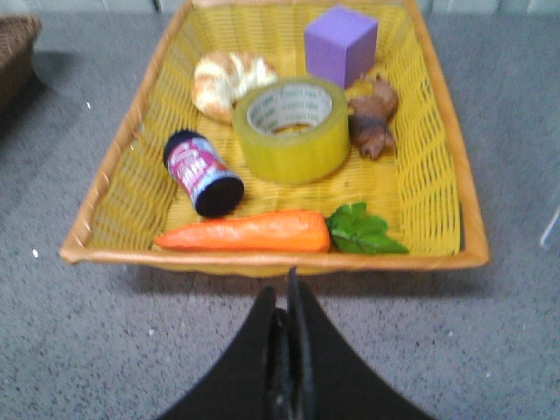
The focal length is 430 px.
Question: Reading the image line by line, starting at the top like a page of text, which of the croissant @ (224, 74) or the carrot comes later?
Answer: The carrot

Question: To come at the croissant from its side facing away from the gripper, should you approach it from its left or right, in the camera's view?
Answer: Left

Question: To bring the croissant within the gripper's grasp, should the gripper travel toward the camera image's right side?
Answer: No

